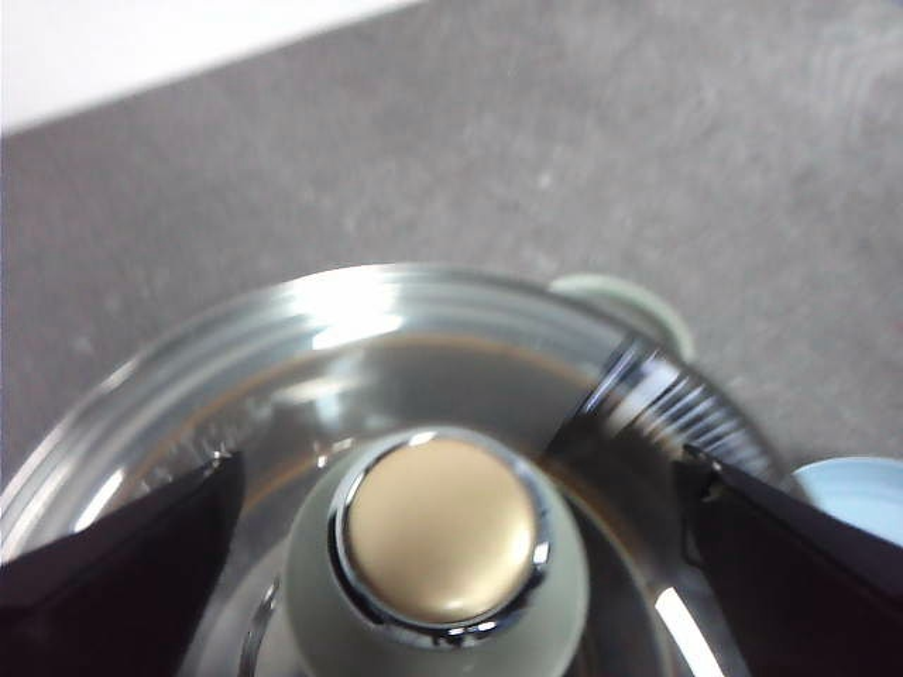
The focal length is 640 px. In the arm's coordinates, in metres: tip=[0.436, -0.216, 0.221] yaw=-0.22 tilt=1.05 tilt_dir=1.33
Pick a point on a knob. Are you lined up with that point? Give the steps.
Knob: pixel (440, 542)
Going straight down, the gripper lands at: (459, 493)
Gap right in the image ≈ -0.005 m
Gap up in the image ≈ -0.011 m
Image right, in the arm's axes = (cos(yaw), sin(yaw)) = (cos(-0.22), sin(-0.22)) = (0.976, -0.218)
Image up, in the arm's axes = (-sin(yaw), cos(yaw)) = (0.218, 0.976)
Move = gap right × image right + gap up × image up = -0.005 × (0.976, -0.218) + (-0.011) × (0.218, 0.976) = (-0.007, -0.010) m
Target = tip + move = (0.436, -0.216) + (-0.007, -0.010) = (0.429, -0.226) m
Length of the move = √((-0.007)² + (-0.010)²) = 0.012 m
Lined up (within 0.02 m)? 0.012 < 0.02, so yes
